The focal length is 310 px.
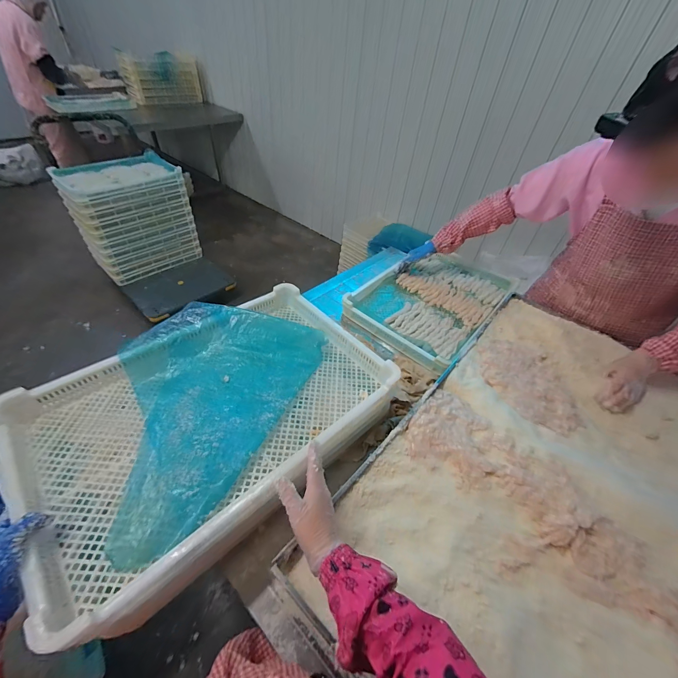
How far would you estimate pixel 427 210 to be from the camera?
2316 millimetres

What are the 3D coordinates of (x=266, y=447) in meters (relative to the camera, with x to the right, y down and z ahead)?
(-0.125, 0.187, 0.529)

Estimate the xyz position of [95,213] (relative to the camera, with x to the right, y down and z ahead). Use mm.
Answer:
(-1391, -715, 1747)

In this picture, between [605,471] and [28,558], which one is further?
[605,471]

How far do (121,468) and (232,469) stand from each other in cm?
18.2

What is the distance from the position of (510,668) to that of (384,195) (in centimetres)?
266.4

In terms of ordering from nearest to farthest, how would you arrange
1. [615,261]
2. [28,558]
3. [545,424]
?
[28,558]
[545,424]
[615,261]

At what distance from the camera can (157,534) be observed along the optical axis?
0.423 m

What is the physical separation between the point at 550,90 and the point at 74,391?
7.642 feet

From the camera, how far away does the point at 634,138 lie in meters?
0.642

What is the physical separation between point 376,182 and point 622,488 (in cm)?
250.6

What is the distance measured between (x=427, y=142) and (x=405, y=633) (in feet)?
8.167

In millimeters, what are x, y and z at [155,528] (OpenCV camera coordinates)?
(-257, 265, 429)

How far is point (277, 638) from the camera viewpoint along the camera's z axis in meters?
0.460

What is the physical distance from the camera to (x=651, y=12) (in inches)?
49.75

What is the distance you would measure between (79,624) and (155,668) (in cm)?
106.5

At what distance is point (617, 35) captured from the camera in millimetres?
1355

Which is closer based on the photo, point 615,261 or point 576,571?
point 576,571

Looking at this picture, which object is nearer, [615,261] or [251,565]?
[251,565]

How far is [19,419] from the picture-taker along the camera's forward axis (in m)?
0.519

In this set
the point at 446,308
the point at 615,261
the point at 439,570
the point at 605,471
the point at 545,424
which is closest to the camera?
the point at 439,570

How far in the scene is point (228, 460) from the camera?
48.9 cm

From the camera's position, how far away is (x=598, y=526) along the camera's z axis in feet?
1.742
